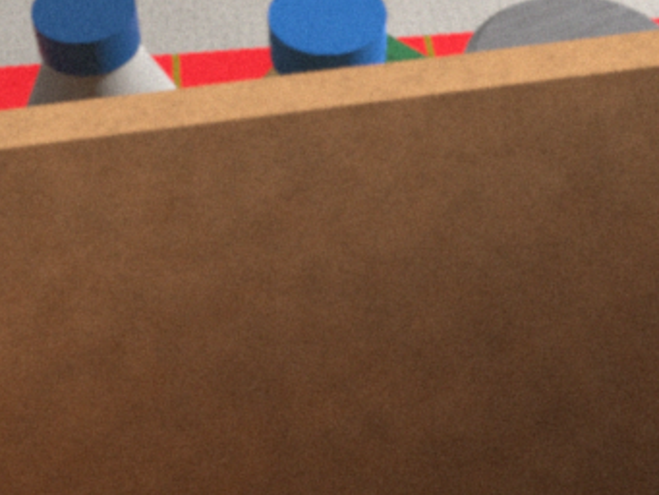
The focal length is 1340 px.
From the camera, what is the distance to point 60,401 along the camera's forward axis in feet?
1.005

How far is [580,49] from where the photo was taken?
259mm

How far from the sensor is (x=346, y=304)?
11.71 inches

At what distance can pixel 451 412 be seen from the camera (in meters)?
0.341

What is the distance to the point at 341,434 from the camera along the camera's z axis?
33.9 cm
